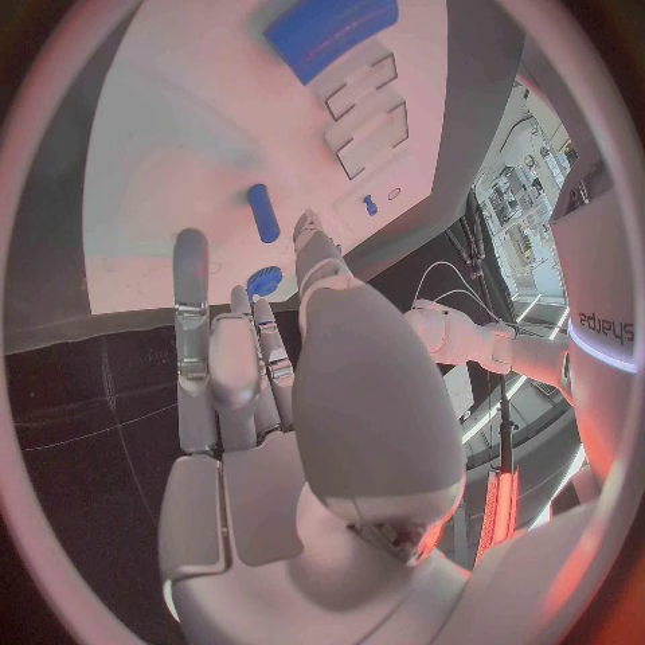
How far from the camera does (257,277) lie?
25.8 centimetres

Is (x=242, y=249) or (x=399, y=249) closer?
(x=242, y=249)

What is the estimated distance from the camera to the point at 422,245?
616 mm

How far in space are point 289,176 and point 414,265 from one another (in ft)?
2.183

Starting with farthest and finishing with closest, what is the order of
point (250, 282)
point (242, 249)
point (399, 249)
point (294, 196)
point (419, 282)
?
point (419, 282) → point (399, 249) → point (250, 282) → point (242, 249) → point (294, 196)

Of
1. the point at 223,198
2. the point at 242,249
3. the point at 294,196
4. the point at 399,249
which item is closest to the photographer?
the point at 223,198

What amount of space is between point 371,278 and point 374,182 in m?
0.549

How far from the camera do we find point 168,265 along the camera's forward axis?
0.145 meters

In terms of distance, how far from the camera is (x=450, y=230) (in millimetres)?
589

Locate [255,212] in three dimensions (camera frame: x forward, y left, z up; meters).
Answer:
(0.122, 0.045, 0.065)

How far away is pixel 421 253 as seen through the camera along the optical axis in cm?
63.8

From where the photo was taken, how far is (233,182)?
11.7cm

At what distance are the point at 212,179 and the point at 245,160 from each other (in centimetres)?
2.6

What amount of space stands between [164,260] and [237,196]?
3.53 inches

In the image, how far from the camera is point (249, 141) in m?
0.095

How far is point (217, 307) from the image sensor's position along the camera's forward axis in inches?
11.36

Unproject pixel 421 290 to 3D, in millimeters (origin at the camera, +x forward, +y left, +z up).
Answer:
(656, -424, 100)

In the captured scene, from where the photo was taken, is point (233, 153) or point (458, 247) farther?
point (458, 247)

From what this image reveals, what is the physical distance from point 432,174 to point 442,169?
0.026 meters

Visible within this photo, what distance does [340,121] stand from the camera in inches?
3.82

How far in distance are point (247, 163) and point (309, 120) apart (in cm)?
5.2

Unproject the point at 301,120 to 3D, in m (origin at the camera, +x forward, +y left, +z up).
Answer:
(0.098, 0.011, 0.115)

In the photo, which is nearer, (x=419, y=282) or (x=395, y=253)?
(x=395, y=253)
